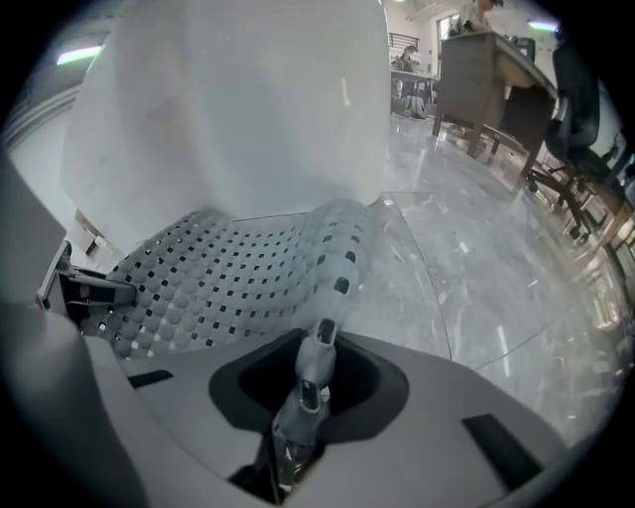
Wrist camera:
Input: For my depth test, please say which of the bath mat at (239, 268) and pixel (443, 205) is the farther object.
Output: Pixel (443, 205)
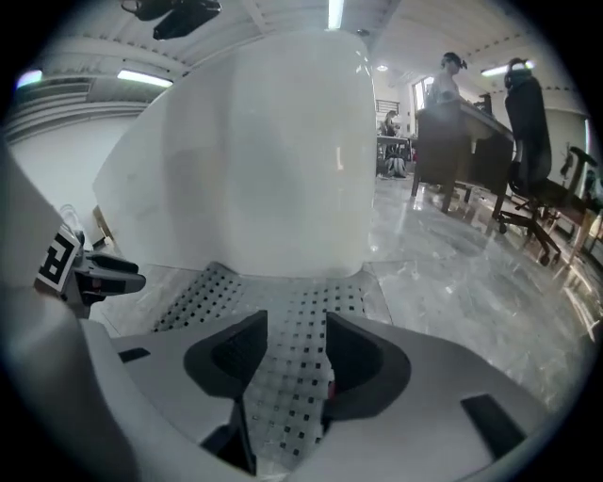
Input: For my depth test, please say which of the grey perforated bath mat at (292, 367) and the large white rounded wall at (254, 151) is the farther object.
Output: The large white rounded wall
